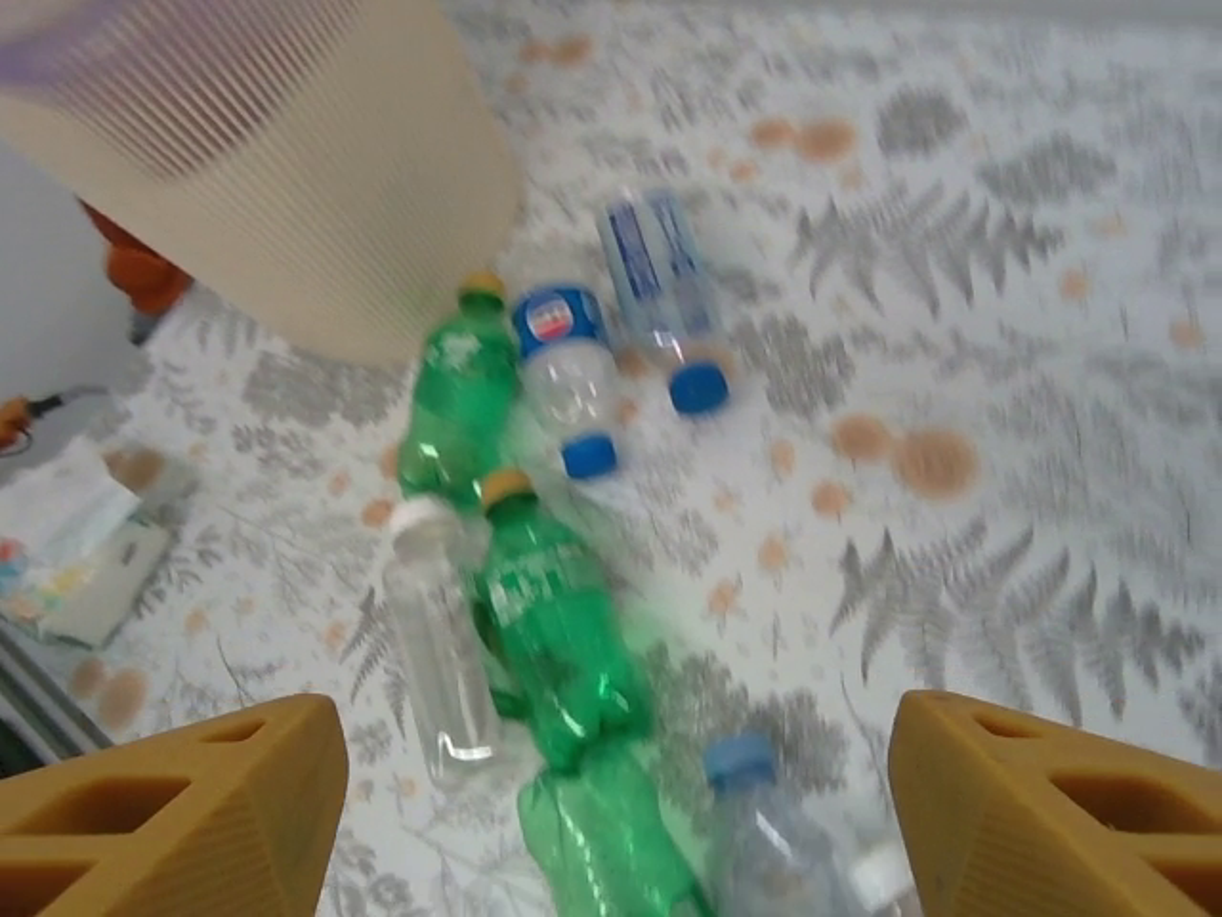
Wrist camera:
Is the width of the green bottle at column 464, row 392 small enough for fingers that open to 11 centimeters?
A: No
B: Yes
B
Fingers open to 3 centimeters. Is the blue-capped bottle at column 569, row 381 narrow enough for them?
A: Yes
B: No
B
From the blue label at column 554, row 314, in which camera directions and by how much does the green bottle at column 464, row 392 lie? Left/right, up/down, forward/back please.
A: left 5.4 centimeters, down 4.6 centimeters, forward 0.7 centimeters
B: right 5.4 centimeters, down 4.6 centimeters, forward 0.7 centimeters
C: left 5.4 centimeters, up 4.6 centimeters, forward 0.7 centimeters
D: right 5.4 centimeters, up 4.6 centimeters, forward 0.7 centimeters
A
